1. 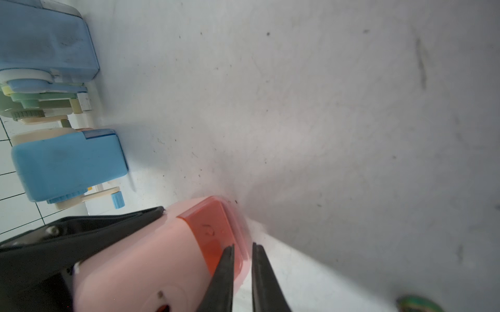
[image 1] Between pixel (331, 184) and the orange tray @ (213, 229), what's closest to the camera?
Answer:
Weighing pixel (331, 184) against the orange tray @ (213, 229) for camera distance, the nearer is pixel (331, 184).
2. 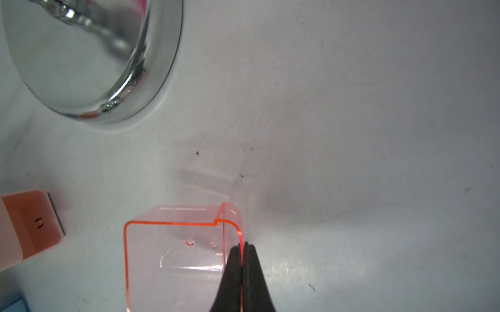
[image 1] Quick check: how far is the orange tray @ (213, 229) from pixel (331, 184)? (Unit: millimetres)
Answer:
A string stretched from the orange tray @ (213, 229) to pixel (331, 184) would measure 71 mm.
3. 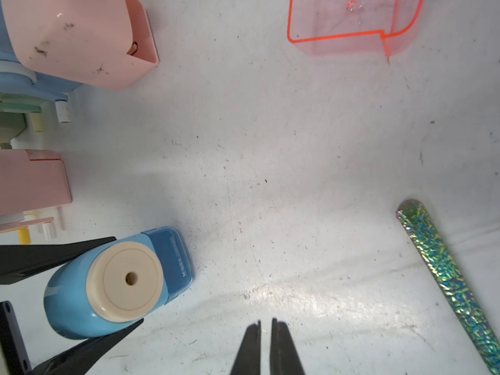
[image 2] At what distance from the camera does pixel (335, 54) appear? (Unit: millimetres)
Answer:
Measured from the camera, pixel (335, 54) is 103 mm away.
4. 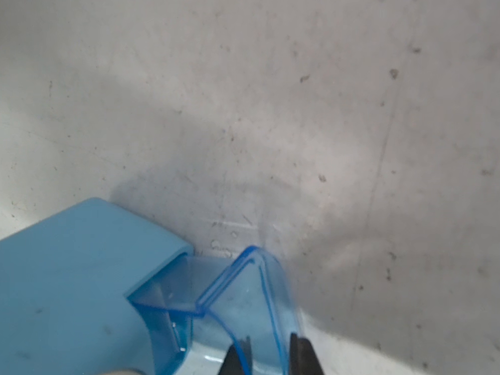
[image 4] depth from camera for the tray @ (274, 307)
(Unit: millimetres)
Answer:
The distance from the camera to the tray @ (274, 307) is 112 mm.
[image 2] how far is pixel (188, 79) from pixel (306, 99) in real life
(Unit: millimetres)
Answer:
From pixel (306, 99) to pixel (188, 79) it is 83 mm.
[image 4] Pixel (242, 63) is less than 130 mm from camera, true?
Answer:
yep
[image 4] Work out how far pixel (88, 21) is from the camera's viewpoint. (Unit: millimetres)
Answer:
The camera sees pixel (88, 21) at a depth of 108 mm.
